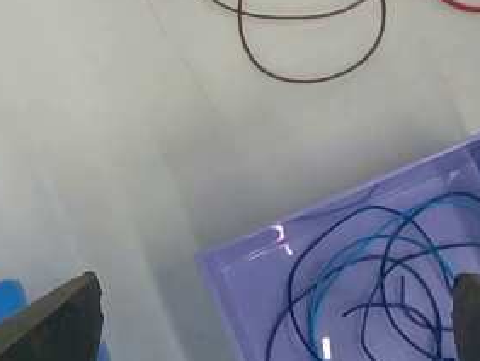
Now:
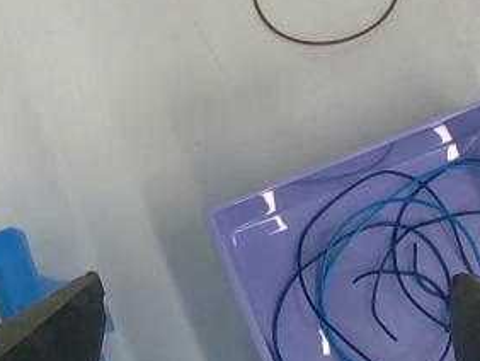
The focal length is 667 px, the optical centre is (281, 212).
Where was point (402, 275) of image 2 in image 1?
[390, 307]
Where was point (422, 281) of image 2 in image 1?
[410, 313]
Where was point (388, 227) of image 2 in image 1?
[376, 261]
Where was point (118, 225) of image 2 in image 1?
[113, 263]
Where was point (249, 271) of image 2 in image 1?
[241, 306]
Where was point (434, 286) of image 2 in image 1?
[422, 318]
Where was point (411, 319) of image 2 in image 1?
[399, 350]
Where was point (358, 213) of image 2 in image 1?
[346, 249]
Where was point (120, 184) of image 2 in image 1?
[114, 223]
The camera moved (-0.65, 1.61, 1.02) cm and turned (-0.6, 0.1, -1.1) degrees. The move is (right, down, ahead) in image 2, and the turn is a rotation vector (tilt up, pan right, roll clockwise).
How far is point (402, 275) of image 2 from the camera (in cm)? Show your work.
Match in image 1: (390, 307)
Lens distortion: small
With the camera's turn undone = (390, 307) rotated by (0.6, -0.1, 1.1) degrees = (387, 302)
Parallax in y = 302 - 275 = 27 px
Pixels from centre = 302 - 212 = 90 px
Depth = (focal length * move down - pixels from centre * move ahead) / parallax = (667 * 1.61 - 90 * 1.02) / 27 = (1073.87 - 91.8) / 27 = 982.07 / 27 = 36.4 cm
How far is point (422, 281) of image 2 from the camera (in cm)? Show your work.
Match in image 1: (410, 313)
Lens distortion: small
With the camera's turn undone = (410, 313) rotated by (0.6, -0.1, 1.1) degrees = (407, 308)
Parallax in y = 308 - 281 = 27 px
Pixels from centre = 308 - 212 = 96 px
Depth = (focal length * move down - pixels from centre * move ahead) / parallax = (667 * 1.61 - 96 * 1.02) / 27 = (1073.87 - 97.92) / 27 = 975.95 / 27 = 36.1 cm
